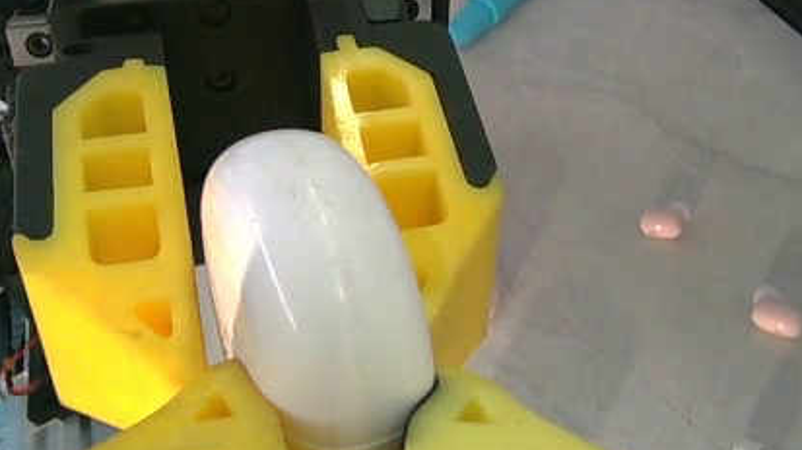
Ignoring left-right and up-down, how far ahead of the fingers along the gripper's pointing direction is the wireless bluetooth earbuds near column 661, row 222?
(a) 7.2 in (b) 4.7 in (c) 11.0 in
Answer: c
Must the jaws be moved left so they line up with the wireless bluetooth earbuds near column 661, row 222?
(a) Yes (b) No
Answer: b
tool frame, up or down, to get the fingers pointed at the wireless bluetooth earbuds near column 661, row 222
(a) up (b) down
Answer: b
